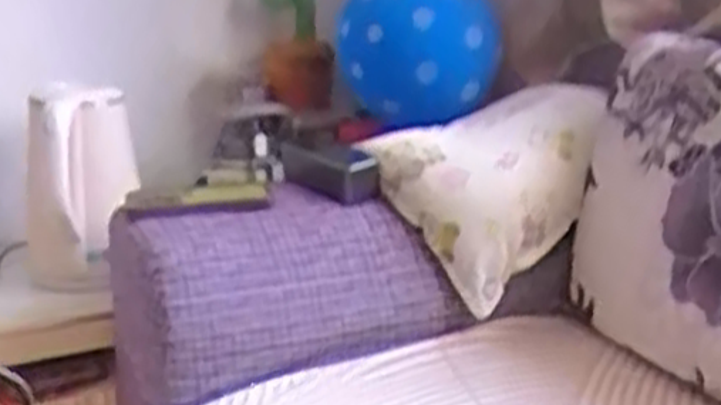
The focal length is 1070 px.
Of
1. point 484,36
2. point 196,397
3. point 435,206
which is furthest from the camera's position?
point 484,36

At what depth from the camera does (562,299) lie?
48.33 inches

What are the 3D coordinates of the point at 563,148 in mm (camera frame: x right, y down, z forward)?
(230, -61, 1207)

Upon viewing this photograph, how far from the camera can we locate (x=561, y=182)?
121.3 cm

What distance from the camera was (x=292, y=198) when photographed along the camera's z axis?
49.32 inches

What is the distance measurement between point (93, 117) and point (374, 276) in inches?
15.58

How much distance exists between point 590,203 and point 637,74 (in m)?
0.151

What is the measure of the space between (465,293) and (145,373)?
0.354 m

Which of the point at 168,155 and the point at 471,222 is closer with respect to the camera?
the point at 471,222

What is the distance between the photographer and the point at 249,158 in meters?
1.418

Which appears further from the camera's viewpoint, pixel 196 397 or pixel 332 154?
pixel 332 154

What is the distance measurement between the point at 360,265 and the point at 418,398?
0.165 m

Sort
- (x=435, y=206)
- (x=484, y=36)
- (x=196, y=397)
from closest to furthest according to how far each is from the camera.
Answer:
(x=196, y=397), (x=435, y=206), (x=484, y=36)

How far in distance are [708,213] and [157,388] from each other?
0.584m

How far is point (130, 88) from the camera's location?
1.431 m

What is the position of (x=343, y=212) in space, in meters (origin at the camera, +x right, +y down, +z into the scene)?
(-0.020, 0.011, 1.233)

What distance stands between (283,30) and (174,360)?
618 mm

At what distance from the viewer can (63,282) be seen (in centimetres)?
134.6

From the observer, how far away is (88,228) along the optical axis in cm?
126.0

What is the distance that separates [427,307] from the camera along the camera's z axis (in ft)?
3.895

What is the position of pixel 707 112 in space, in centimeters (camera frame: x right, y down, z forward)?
(36.2, -9.4, 111.4)

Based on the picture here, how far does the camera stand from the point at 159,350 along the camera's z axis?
42.98 inches

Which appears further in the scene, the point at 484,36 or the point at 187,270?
the point at 484,36
